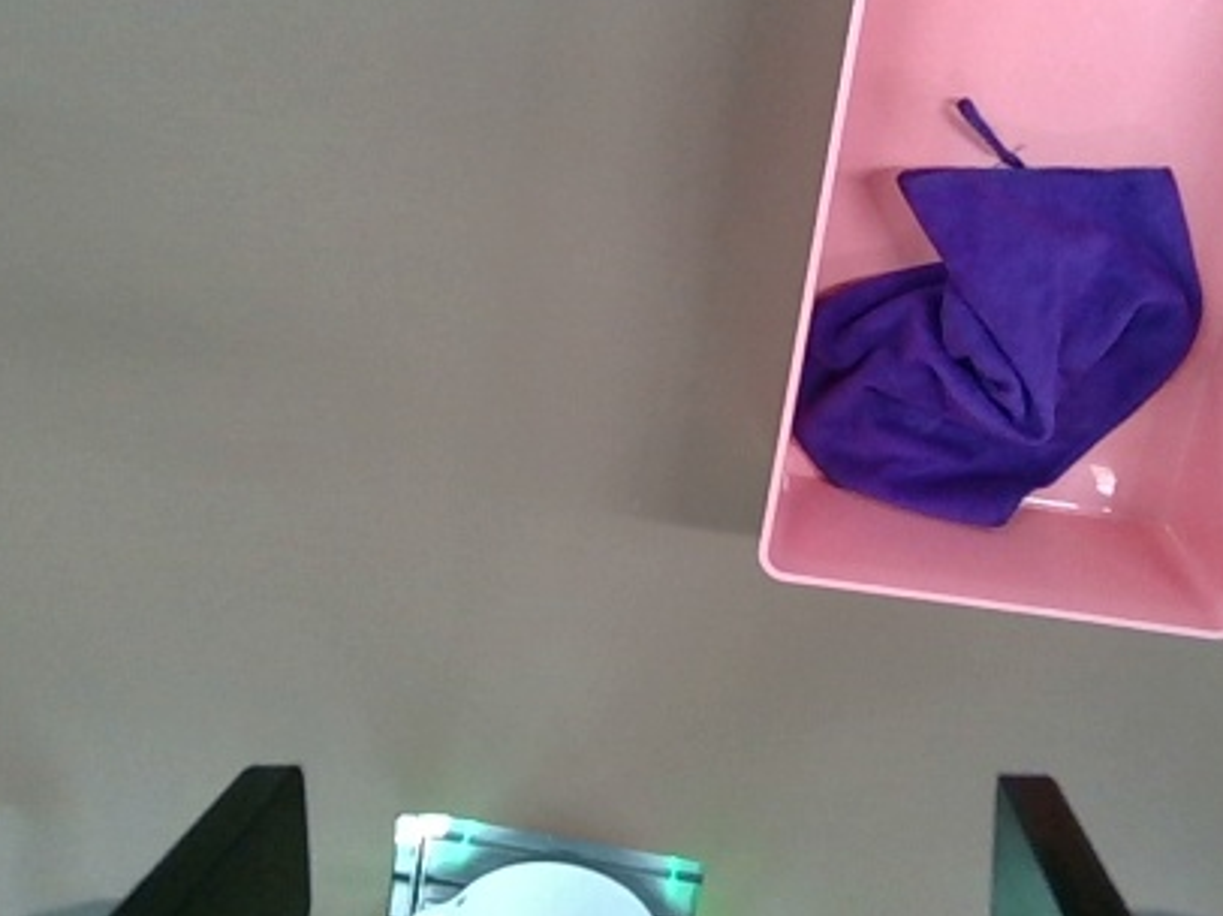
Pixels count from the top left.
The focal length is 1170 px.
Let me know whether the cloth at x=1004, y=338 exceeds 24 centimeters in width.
no

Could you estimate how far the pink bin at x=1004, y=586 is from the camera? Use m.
0.573 meters.

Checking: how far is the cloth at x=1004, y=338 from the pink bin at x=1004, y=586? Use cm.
Looks like 12.3 centimeters.

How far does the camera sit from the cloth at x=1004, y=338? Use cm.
Maybe 55.2 centimeters.

